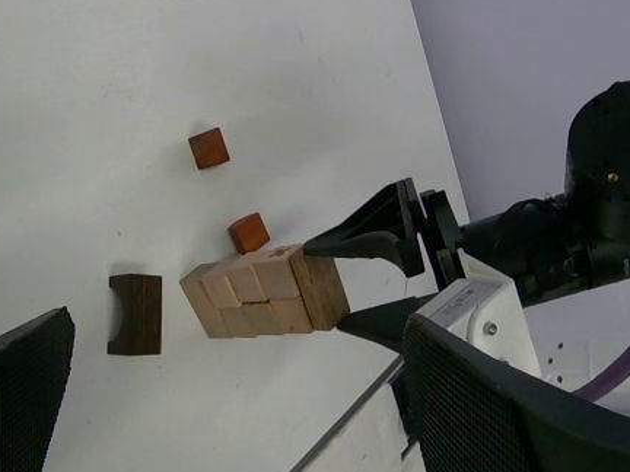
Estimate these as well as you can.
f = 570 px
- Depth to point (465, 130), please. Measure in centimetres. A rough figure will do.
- Close to 92 centimetres.
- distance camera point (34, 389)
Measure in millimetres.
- The camera is 118 millimetres from point (34, 389).
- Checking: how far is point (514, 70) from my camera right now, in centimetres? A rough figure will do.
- 85 centimetres from the camera.
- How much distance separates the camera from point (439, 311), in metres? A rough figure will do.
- Point (439, 311) sits about 0.26 metres away.
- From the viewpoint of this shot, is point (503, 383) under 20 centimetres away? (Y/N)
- Y.
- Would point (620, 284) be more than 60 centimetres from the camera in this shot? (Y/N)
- Y.
